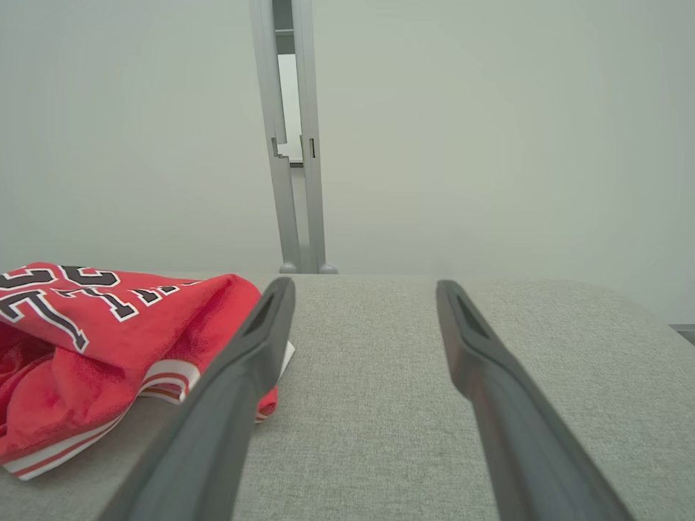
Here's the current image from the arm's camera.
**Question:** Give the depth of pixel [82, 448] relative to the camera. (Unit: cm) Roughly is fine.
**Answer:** Approximately 21 cm.

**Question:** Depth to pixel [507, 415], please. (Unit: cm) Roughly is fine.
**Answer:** Approximately 7 cm.

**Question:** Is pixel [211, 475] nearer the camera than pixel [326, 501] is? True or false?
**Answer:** True.

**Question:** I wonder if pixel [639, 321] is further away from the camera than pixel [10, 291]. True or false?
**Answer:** True.

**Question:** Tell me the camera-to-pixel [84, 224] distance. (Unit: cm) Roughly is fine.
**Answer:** Approximately 78 cm.

